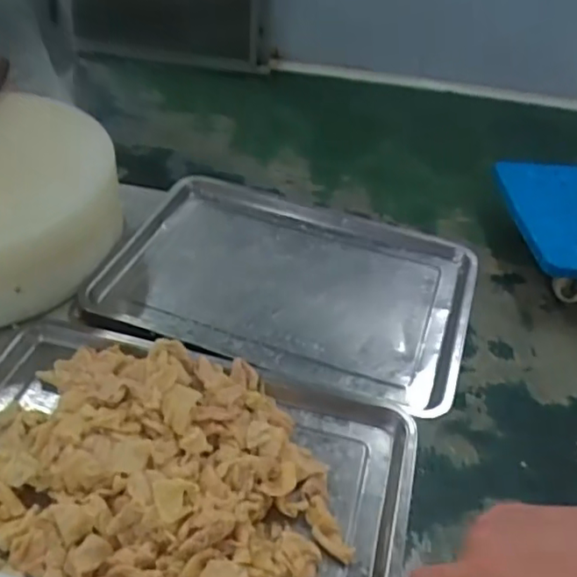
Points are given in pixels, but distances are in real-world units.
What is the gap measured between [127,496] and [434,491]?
1167mm

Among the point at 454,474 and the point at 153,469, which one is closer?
the point at 153,469

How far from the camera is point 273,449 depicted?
0.63 m

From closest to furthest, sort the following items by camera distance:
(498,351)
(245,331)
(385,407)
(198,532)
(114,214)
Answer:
(198,532), (385,407), (245,331), (114,214), (498,351)

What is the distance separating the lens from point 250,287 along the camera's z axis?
33.49 inches

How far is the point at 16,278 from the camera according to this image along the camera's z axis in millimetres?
725

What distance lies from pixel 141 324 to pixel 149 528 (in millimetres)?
285

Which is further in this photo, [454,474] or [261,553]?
[454,474]

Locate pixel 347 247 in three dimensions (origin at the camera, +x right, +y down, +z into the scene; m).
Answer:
(0.095, -0.065, 0.956)

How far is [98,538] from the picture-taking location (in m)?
0.53

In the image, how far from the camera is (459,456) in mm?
1730

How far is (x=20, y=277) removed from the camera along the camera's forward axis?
728 mm

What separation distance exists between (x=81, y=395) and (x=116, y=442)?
0.07 metres

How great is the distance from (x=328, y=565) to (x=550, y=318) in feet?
6.54

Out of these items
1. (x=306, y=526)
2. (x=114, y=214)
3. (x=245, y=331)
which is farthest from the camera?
(x=114, y=214)

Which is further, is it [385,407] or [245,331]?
[245,331]

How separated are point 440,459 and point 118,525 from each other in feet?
4.47

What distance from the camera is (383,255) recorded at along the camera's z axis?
0.95 m

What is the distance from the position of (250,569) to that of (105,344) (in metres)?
0.34

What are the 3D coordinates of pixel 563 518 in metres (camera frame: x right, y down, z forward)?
(0.158, 0.132, 0.343)

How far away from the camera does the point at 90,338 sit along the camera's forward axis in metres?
0.74

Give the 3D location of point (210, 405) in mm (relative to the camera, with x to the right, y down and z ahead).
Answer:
(-85, 127, 645)

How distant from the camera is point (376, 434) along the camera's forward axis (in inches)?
26.29
